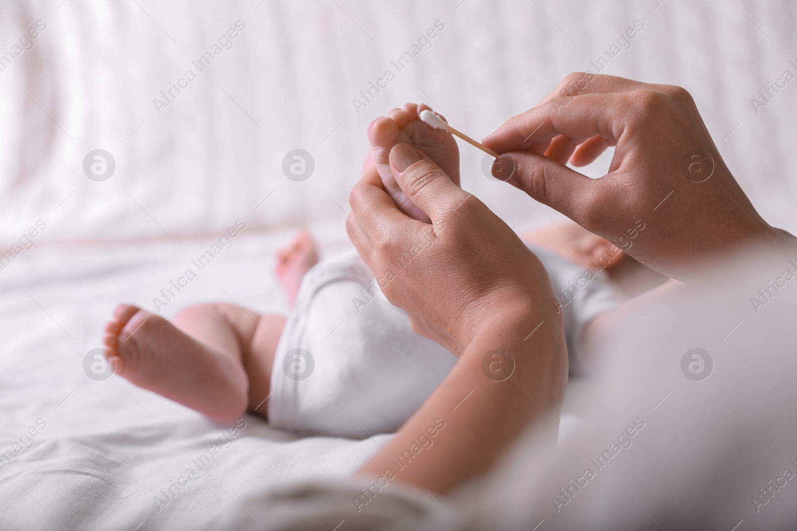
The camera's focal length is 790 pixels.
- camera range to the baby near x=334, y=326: 43.6 cm.
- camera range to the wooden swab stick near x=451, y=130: 36.3 cm.
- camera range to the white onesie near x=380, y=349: 42.1 cm.
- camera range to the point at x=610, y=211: 33.2 cm.
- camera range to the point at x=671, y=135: 32.9 cm.
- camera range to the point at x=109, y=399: 46.1 cm.
